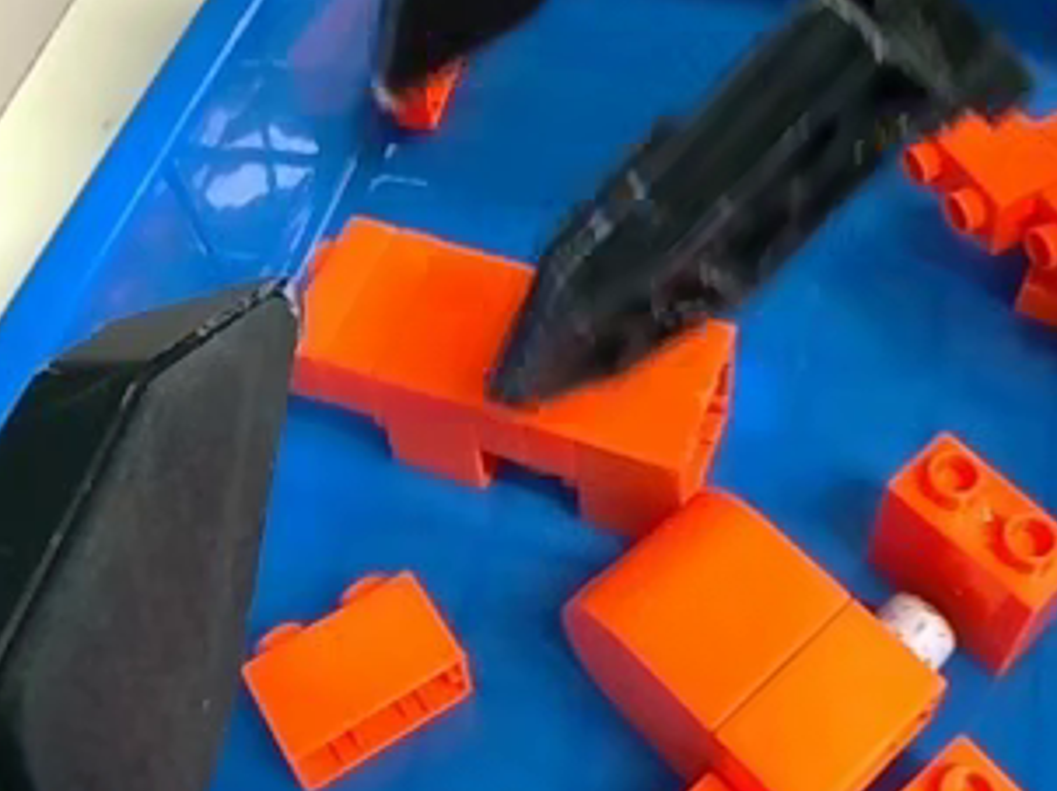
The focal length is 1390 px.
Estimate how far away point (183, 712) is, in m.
0.077
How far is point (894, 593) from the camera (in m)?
0.226
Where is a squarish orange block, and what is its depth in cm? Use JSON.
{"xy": [351, 684], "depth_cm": 20.3}
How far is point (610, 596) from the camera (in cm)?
20.0
